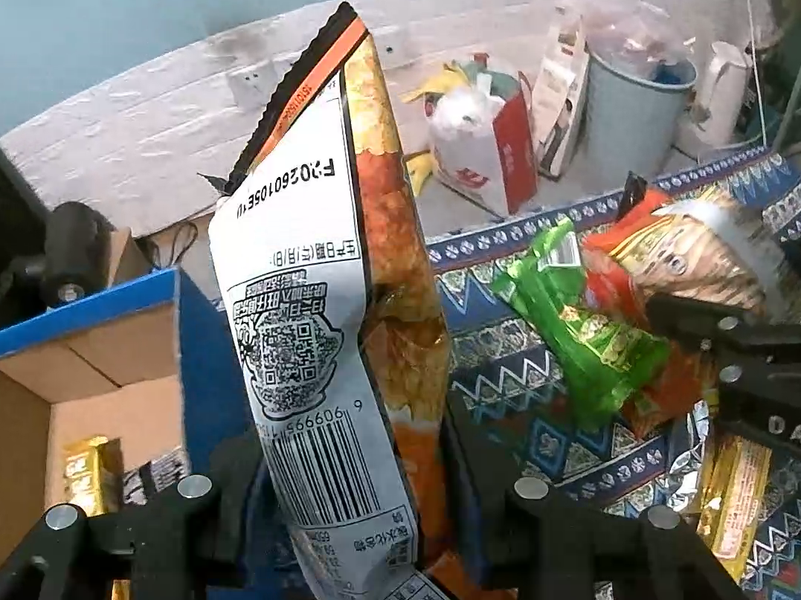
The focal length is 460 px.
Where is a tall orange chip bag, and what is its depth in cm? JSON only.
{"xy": [323, 266], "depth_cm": 7.5}
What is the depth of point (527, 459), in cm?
26.8
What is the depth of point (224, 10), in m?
0.65
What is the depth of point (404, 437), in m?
0.08
